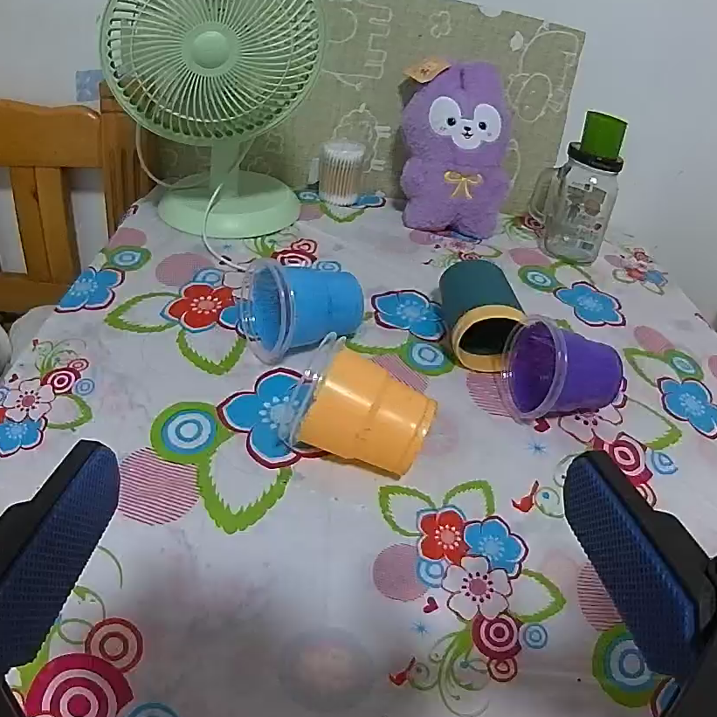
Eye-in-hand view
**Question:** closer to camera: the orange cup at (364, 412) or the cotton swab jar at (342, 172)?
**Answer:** orange cup

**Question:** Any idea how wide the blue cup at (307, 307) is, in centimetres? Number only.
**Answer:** 6.6

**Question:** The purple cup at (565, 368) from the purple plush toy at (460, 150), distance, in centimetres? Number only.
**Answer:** 33.9

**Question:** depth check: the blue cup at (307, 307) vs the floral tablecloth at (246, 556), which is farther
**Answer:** blue cup

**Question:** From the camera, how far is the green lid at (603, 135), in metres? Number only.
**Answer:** 0.557

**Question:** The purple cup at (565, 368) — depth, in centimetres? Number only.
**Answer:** 35.6

